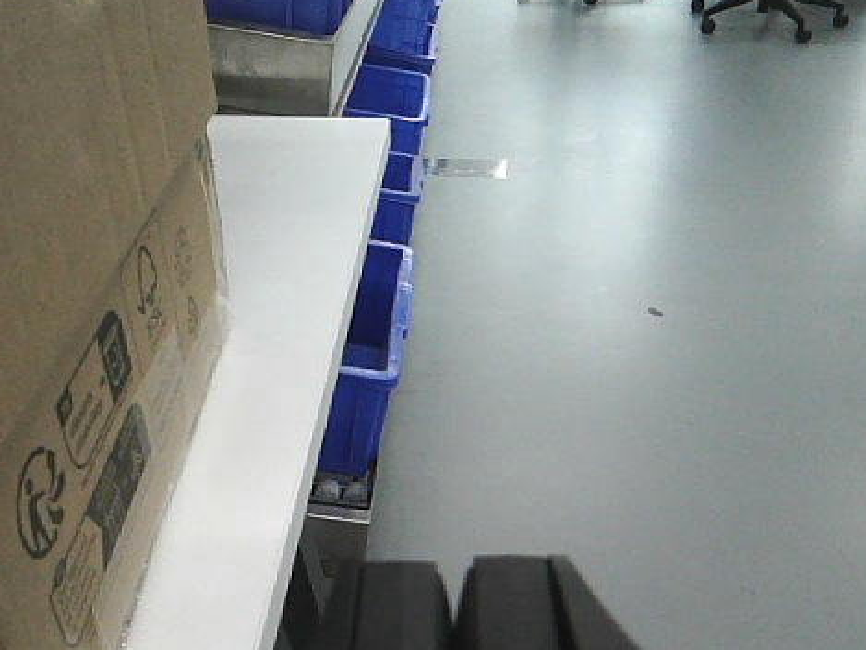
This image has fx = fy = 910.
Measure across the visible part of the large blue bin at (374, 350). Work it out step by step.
True size ≈ 38.8 cm
Opposite edges: (346, 472), (398, 246)
Size in the image = √((398 - 346)² + (472 - 246)²) = 232 px
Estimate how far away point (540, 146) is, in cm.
290.0
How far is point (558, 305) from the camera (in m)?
2.081
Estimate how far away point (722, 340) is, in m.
1.943
